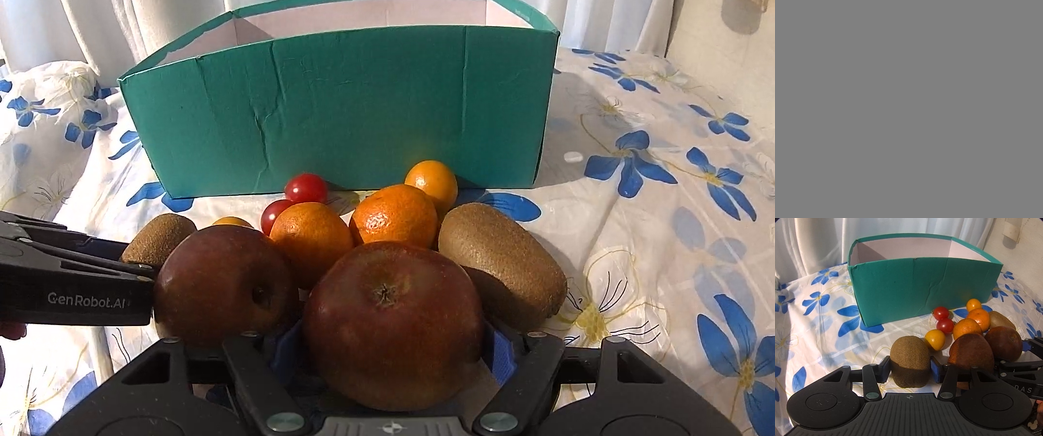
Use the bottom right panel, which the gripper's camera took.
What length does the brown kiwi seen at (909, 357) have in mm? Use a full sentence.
End to end, the brown kiwi seen at (909, 357) spans about 58 millimeters.
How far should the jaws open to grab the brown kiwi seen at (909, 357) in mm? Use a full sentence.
A gripper closing on the brown kiwi seen at (909, 357) needs an opening of about 41 millimeters.
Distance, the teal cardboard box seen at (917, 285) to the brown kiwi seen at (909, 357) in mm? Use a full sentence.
In the real scene, the teal cardboard box seen at (917, 285) and the brown kiwi seen at (909, 357) are separated by 95 millimeters, point to point.
